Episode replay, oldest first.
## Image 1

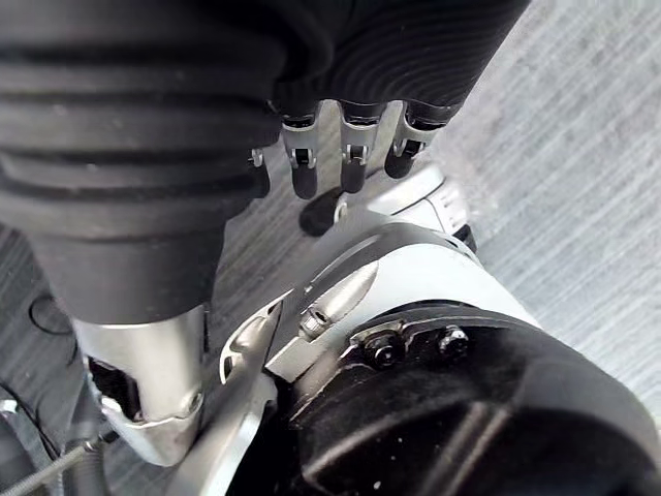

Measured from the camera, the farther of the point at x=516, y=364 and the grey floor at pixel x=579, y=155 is the grey floor at pixel x=579, y=155.
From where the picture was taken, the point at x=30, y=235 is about five centimetres away.
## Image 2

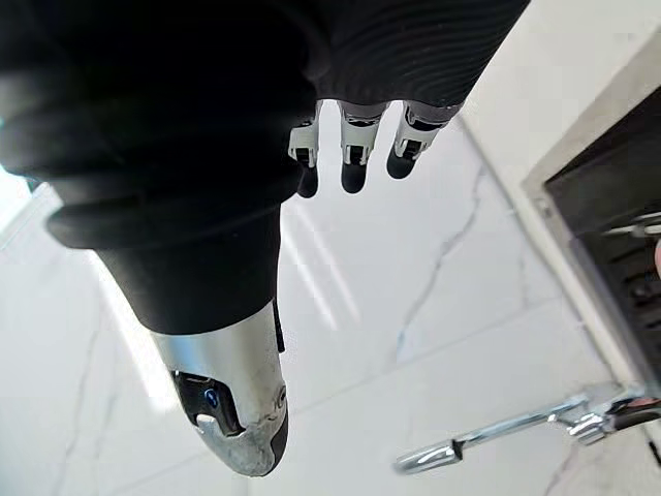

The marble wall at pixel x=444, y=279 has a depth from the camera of fifty-six centimetres.
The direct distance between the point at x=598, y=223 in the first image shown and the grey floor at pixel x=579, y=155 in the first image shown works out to thirteen centimetres.
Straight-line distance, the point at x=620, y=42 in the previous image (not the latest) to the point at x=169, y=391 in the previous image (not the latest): seventy-four centimetres.
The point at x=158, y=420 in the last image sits sixty-four centimetres from the camera.
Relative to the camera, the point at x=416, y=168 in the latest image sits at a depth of fifty-seven centimetres.
